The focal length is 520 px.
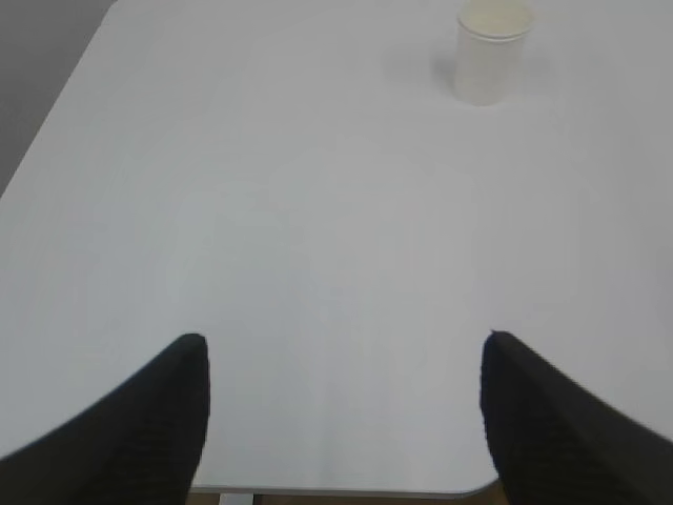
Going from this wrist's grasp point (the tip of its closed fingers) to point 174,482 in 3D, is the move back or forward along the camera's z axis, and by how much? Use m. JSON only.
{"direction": "back", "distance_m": 0.022}

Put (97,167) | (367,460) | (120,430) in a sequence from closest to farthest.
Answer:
(120,430)
(367,460)
(97,167)

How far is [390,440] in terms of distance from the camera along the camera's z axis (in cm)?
34.4

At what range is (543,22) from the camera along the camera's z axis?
63.8 cm

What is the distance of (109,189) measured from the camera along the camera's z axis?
1.603 ft

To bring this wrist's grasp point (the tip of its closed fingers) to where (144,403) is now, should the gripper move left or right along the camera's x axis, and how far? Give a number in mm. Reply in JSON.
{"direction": "left", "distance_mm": 34}

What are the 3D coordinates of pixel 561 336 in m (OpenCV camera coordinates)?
(0.166, 0.075, 0.386)

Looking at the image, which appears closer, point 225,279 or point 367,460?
point 367,460

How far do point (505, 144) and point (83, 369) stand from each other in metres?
0.419

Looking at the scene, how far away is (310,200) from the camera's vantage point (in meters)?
0.474

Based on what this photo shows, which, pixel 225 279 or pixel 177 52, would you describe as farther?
pixel 177 52

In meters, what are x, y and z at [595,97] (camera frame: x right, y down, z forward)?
(0.274, -0.146, 0.552)

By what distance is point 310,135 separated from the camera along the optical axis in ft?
1.732

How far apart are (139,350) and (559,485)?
358mm

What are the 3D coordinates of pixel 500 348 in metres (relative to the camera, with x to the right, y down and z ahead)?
(0.034, 0.023, 0.108)

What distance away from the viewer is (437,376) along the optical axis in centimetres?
37.0

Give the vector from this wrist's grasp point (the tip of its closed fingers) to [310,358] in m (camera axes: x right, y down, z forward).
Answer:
(-0.021, 0.058, 0.259)

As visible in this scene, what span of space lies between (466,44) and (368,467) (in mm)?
390

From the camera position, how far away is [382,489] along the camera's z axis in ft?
1.069

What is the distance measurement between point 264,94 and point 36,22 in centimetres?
39.2

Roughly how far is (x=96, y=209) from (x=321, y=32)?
34.5 cm

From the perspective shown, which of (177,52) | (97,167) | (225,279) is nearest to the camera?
(225,279)

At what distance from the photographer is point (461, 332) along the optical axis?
39.0cm

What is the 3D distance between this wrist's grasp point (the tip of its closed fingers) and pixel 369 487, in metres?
0.242

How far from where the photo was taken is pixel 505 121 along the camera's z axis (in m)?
0.533

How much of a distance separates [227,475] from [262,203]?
230 millimetres
